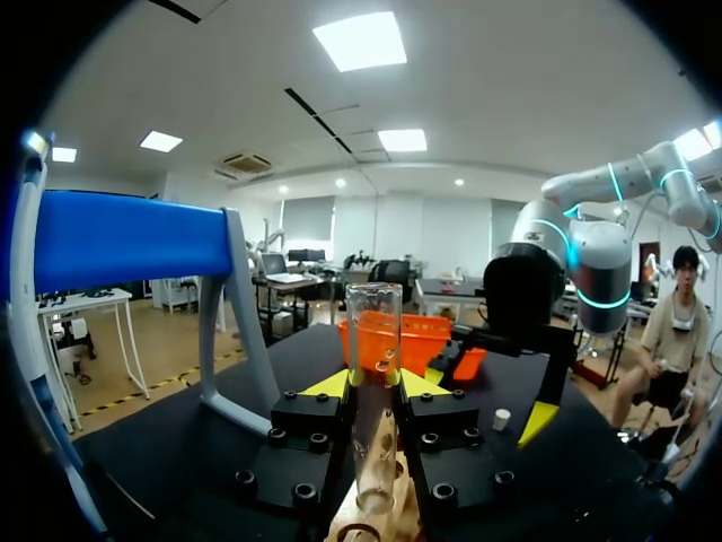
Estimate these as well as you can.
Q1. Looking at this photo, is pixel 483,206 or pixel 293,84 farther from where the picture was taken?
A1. That's pixel 483,206.

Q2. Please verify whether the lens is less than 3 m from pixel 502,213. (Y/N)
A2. N

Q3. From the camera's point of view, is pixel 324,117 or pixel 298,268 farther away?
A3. Pixel 298,268 is further away.

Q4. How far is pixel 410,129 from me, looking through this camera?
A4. It's roughly 2.53 m from the lens.

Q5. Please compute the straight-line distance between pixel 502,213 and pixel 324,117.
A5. About 4.20 m apart.

